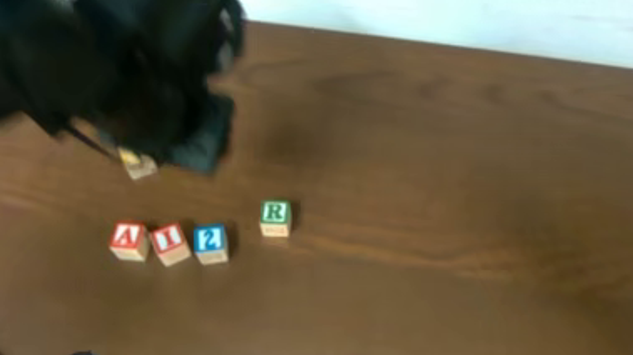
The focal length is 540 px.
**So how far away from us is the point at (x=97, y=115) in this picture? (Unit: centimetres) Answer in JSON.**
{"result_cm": 34.8}

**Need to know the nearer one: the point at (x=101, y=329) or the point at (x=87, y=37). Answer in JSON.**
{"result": "point at (x=87, y=37)"}

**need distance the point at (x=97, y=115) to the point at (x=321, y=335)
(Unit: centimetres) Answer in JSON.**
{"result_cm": 31.5}

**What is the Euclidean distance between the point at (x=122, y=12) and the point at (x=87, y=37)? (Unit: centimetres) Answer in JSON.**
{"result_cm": 2.9}

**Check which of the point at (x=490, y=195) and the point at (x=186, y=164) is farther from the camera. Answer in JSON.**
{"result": "point at (x=490, y=195)"}

